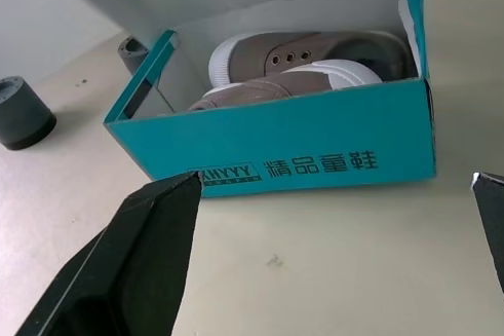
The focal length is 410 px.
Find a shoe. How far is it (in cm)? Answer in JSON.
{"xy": [328, 75], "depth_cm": 27.8}
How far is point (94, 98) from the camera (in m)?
0.508
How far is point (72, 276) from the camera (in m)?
0.063
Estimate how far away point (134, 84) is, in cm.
30.6
